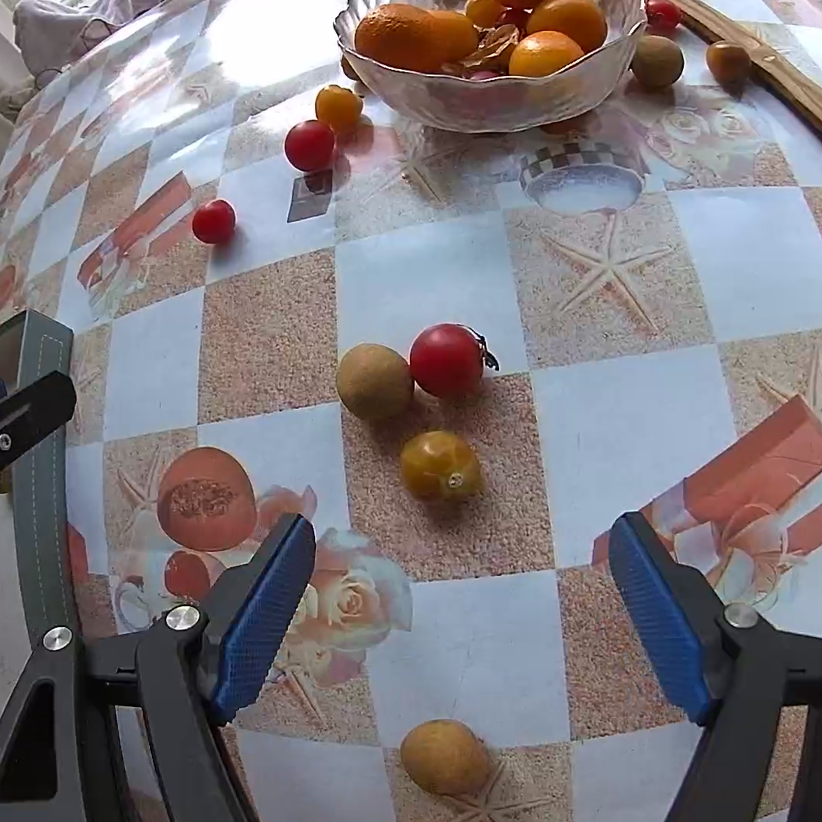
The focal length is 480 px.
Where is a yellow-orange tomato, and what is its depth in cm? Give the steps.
Location: (439, 463)
Opposite edges: (400, 464), (479, 464)
Apparent size = 479 − 400 = 79 px
Real size ≈ 2.3 cm
Distance = focal length × real size / apparent size = 480 × 2.3 / 79 = 14.0 cm
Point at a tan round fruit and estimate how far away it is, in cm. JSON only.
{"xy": [443, 754], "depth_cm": 11.4}
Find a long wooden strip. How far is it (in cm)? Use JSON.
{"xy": [806, 95], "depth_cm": 14.6}
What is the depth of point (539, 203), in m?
0.167
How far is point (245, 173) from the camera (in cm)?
19.9
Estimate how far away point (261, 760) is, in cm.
13.9
